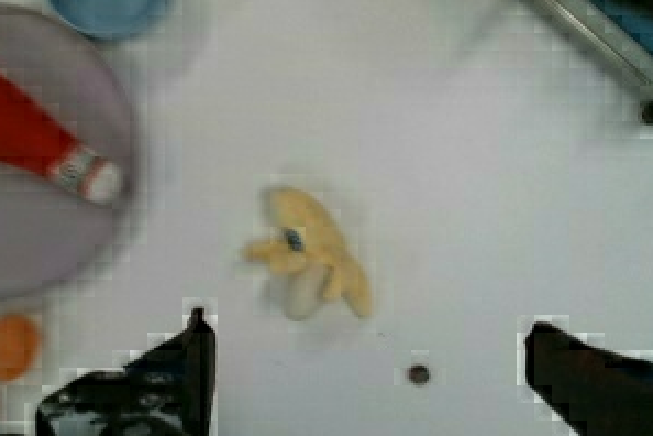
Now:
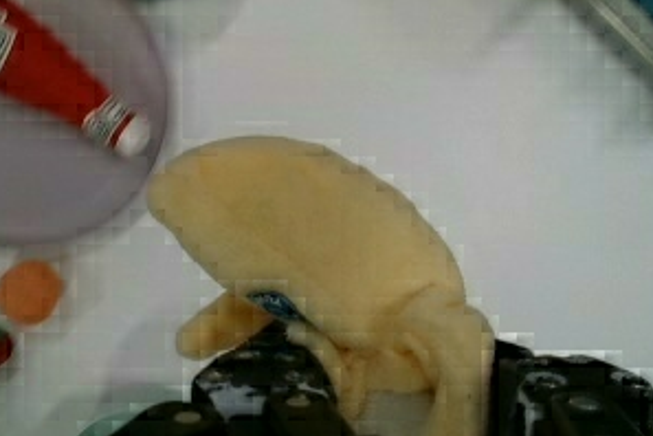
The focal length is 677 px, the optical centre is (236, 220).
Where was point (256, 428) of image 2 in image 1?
on the gripper
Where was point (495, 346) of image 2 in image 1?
on the gripper
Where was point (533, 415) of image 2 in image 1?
on the gripper
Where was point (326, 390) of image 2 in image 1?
on the gripper
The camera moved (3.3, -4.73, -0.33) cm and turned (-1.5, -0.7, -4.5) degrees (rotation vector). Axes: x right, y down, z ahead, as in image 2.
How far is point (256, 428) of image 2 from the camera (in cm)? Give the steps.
Same point in image 1: it moves with the camera, so can't triangulate
Depth ≈ 11.2 cm
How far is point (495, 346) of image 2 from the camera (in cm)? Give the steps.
Same point in image 1: it moves with the camera, so can't triangulate
Depth ≈ 14.7 cm
